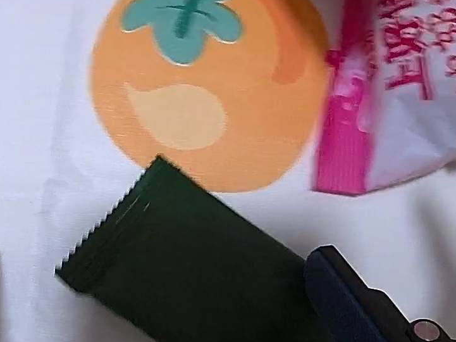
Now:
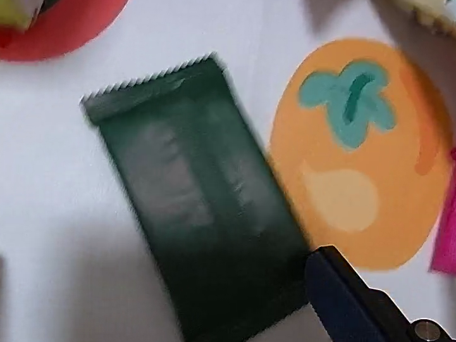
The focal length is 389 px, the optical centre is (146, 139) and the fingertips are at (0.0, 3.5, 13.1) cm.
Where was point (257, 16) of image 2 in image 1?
out of view
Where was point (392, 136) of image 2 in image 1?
[239, 45]
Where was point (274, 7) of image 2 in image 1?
out of view
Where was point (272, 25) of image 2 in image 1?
out of view
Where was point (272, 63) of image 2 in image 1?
out of view
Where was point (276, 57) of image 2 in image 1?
out of view
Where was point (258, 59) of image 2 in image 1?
out of view
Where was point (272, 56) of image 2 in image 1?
out of view
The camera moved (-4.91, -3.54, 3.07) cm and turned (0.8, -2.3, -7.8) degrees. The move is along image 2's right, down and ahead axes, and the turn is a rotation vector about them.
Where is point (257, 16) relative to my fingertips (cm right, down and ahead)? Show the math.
In image 1: out of view, so can't triangulate
Estimated depth ≈ 14.3 cm
Right of the camera ≈ 4.3 cm
Down from the camera ≈ -4.8 cm
From the fingertips = (right, down, depth) - fingertips = (4.3, -4.8, 14.3) - (0.0, 3.5, 13.1) = (4.3, -8.3, 1.2) cm
Between the fingers? no
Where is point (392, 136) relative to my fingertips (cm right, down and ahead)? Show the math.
In image 1: (239, 45)
Lens distortion: too large to triangulate
Estimated depth ≈ 13.7 cm
Right of the camera ≈ 10.1 cm
Down from the camera ≈ -0.1 cm
From the fingertips = (right, down, depth) - fingertips = (10.1, -0.1, 13.7) - (0.0, 3.5, 13.1) = (10.1, -3.6, 0.6) cm
Between the fingers? no
